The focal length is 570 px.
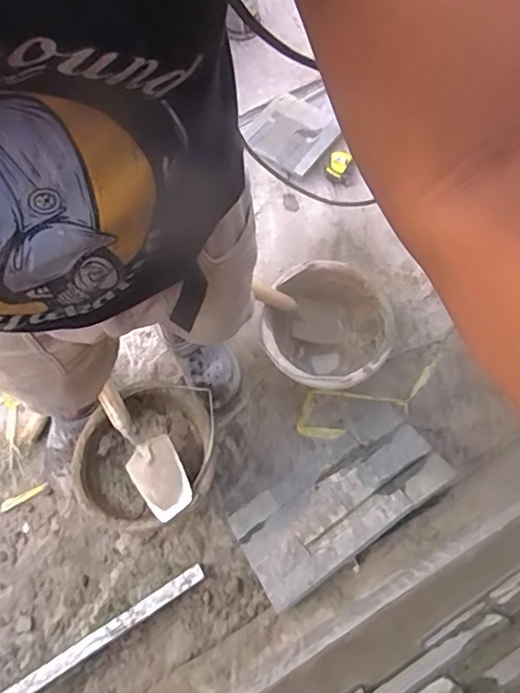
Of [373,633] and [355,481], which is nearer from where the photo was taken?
[373,633]

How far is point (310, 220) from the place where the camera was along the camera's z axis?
1317mm

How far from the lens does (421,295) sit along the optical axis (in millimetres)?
1264

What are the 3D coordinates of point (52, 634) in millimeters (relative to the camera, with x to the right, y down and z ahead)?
(-374, 513, 1111)

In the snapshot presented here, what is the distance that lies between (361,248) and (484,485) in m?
0.566

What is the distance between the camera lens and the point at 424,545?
41.65 inches

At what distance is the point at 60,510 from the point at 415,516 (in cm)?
68.2

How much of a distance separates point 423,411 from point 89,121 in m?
1.059

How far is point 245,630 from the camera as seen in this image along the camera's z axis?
1.056m

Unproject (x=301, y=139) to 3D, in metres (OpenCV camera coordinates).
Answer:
(0.102, -0.509, 1.349)

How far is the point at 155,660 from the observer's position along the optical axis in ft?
3.614

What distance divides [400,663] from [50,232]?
2.585 feet

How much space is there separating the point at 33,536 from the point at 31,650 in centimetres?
18.9

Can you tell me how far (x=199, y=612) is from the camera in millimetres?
1111

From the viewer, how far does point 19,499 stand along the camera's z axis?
1.177 m

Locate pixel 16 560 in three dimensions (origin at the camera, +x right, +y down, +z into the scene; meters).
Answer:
(-0.463, 0.401, 1.154)

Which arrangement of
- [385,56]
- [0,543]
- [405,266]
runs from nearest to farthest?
[385,56] → [0,543] → [405,266]

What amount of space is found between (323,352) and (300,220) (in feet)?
1.105

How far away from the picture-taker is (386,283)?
4.225ft

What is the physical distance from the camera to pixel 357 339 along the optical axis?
1.192 metres

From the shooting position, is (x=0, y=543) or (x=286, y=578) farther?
(x=0, y=543)

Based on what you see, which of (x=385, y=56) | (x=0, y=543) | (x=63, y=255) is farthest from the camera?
(x=0, y=543)

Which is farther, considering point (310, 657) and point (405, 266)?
point (405, 266)
